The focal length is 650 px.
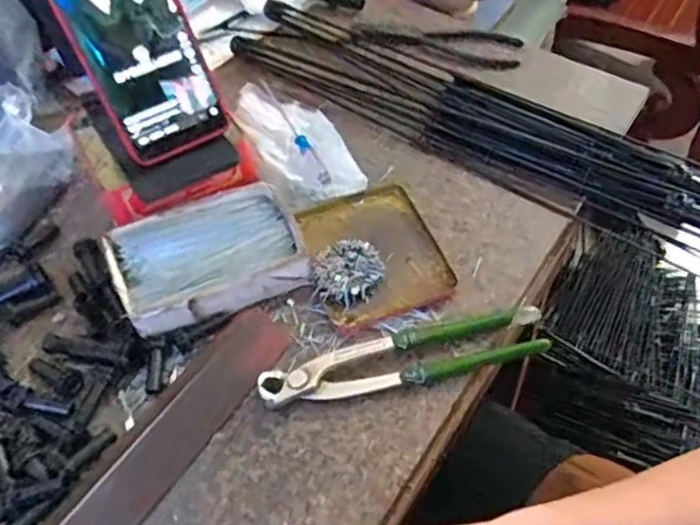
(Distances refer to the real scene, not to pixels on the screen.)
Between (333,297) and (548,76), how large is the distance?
13.69 inches

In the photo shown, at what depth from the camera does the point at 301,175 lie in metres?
0.548

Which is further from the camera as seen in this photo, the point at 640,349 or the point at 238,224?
the point at 640,349

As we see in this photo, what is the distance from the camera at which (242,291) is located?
1.578 feet

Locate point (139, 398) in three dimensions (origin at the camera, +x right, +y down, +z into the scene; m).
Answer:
(-0.139, 0.091, 0.454)

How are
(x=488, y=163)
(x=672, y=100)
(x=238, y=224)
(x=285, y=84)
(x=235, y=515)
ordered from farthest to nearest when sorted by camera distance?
(x=672, y=100) > (x=285, y=84) > (x=488, y=163) > (x=238, y=224) > (x=235, y=515)

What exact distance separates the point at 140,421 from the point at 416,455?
0.589 feet

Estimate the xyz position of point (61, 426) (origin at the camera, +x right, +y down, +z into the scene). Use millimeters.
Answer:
(-183, 105, 440)

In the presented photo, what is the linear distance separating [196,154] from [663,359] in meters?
0.994

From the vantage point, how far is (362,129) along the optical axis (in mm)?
609

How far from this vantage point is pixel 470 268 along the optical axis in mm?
509

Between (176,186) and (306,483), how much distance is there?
24.9 cm

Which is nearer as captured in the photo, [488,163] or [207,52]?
[488,163]

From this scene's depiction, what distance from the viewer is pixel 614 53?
1.420 metres

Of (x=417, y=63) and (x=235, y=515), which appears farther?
(x=417, y=63)

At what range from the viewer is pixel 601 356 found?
1.105 m

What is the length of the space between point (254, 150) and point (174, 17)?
0.113 meters

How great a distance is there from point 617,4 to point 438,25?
1.114 m

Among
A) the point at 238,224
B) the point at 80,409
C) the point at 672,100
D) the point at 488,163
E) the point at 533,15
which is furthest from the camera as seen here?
the point at 672,100

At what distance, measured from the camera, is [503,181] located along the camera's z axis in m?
0.567

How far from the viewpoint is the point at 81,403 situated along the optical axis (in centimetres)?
45.2

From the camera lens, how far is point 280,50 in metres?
0.677

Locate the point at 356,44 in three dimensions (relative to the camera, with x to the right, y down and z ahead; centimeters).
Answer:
(0.8, -22.4, 67.7)
